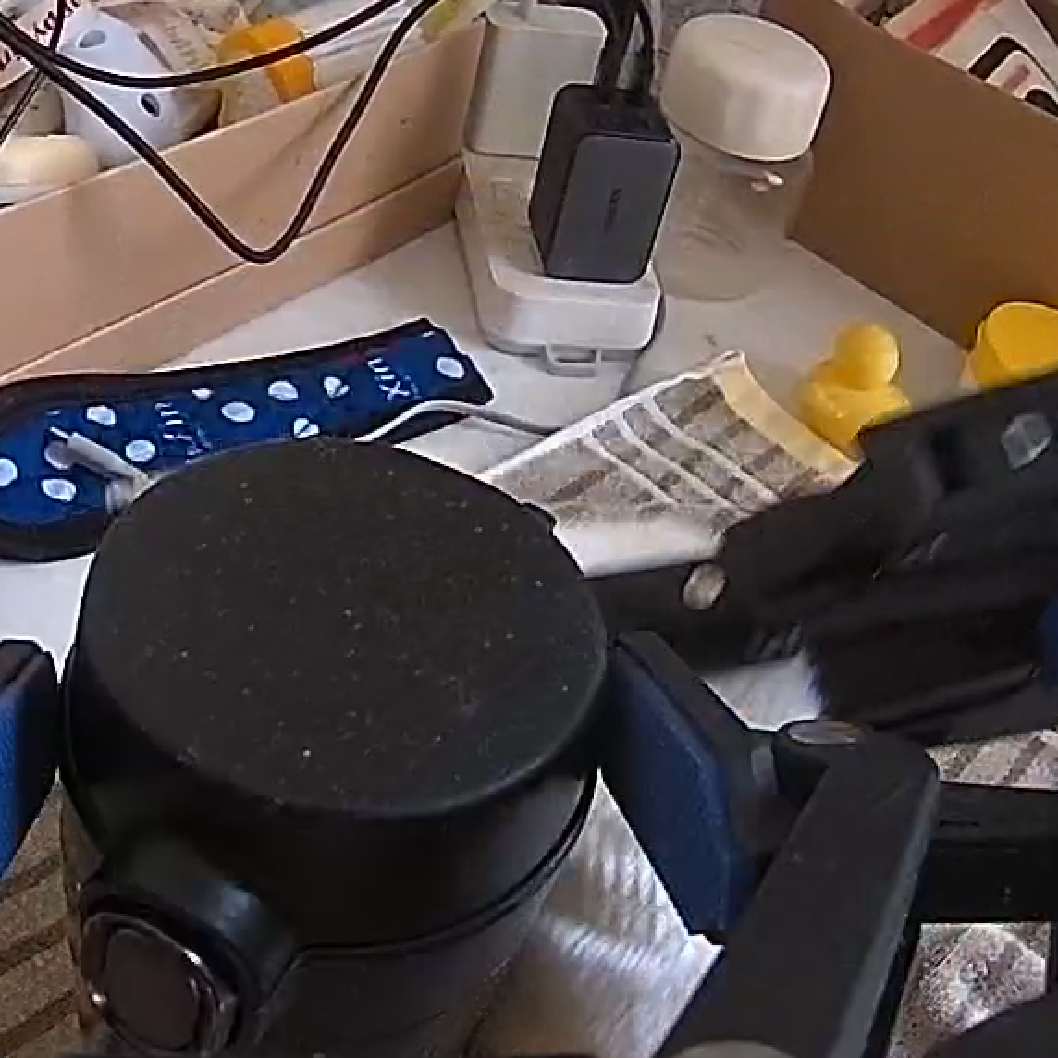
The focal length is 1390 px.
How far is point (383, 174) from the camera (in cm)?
53.0
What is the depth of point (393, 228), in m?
0.552
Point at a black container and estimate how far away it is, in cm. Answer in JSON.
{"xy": [335, 657], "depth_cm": 12.7}
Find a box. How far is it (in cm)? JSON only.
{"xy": [951, 198], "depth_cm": 53.5}
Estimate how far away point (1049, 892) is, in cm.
8.7
